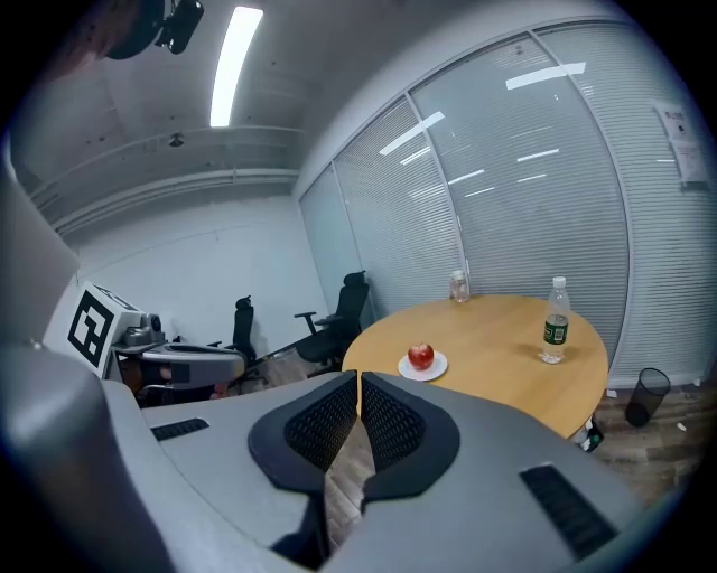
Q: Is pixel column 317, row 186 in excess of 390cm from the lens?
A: no
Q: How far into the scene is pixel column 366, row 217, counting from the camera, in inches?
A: around 62.8in
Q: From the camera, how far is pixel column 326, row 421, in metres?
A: around 0.068m
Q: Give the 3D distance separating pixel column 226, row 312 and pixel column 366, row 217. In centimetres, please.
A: around 222.1cm
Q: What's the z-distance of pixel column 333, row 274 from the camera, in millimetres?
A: around 2307mm
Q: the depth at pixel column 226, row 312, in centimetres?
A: around 199.0cm
